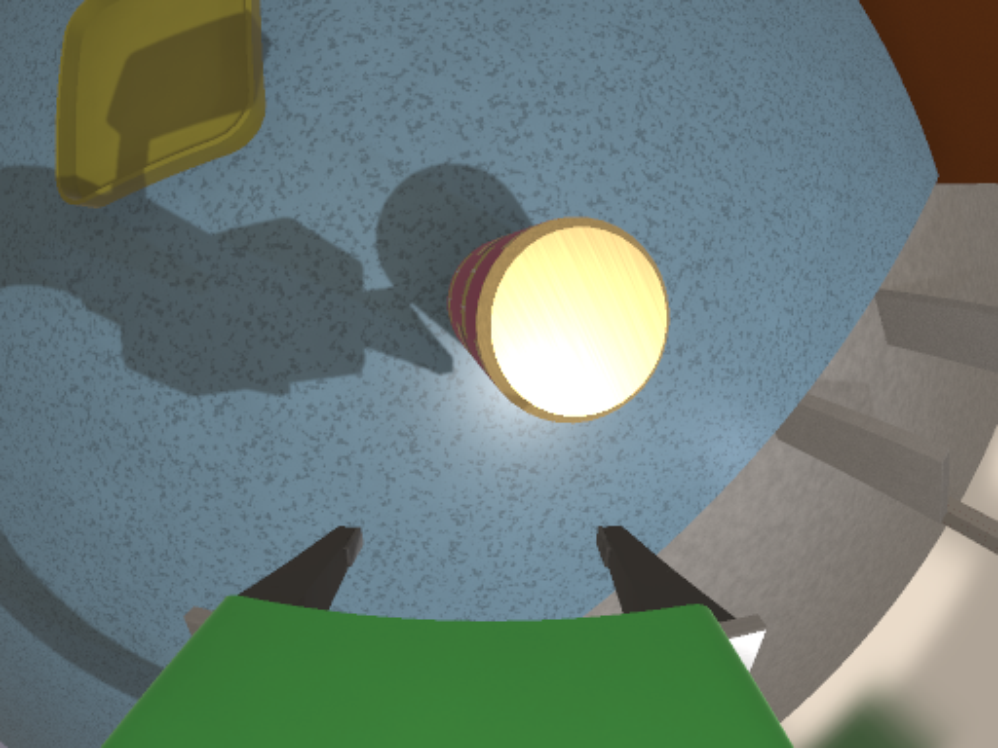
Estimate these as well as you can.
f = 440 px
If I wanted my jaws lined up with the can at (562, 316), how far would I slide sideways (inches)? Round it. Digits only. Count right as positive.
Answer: 1
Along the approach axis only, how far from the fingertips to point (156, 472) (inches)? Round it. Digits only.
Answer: 3
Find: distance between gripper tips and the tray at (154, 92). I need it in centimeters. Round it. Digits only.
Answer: 31
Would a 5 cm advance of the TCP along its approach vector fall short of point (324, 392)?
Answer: Yes
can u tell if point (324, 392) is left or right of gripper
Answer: left
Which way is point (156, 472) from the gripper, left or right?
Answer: left
